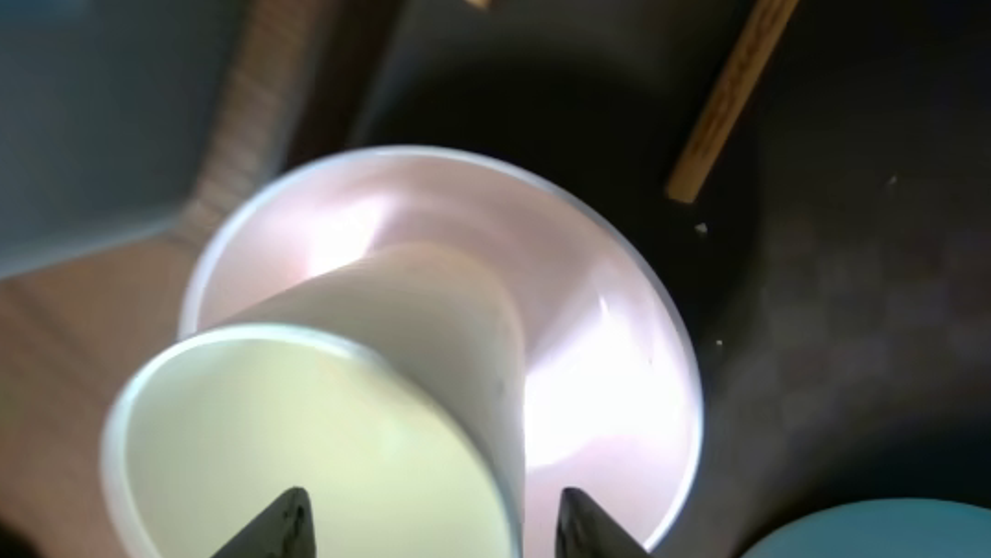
Is the separation between the white paper cup at (365, 336) and the tool tip below 5 cm? Reply YES or NO.
YES

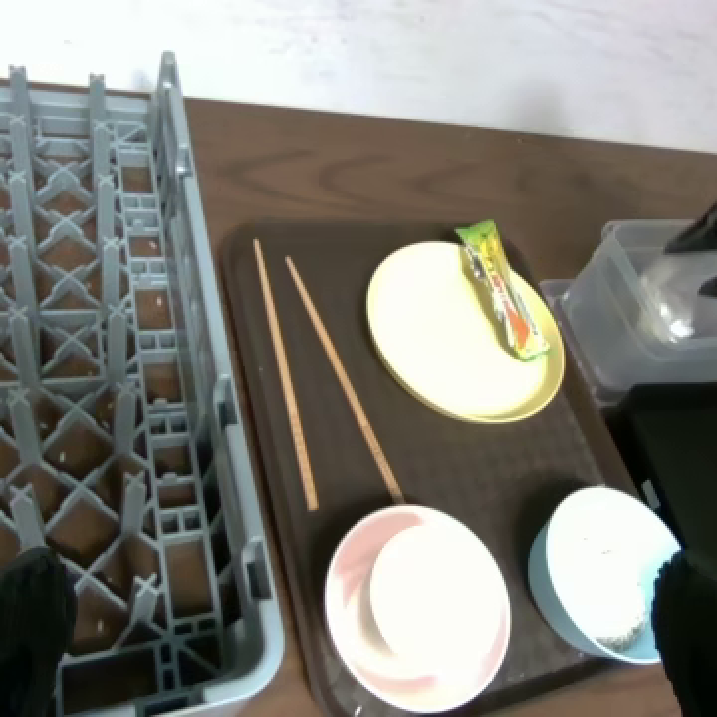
Is the separation between the light blue bowl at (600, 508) and the tool tip below 20 cm? Reply YES or NO.
NO

